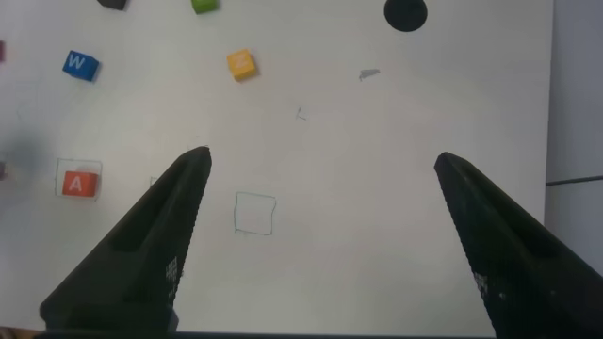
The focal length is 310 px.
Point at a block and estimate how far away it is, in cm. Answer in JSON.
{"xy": [241, 65], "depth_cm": 38.6}
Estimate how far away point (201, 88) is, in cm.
39.9
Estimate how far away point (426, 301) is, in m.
0.371
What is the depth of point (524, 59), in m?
0.406
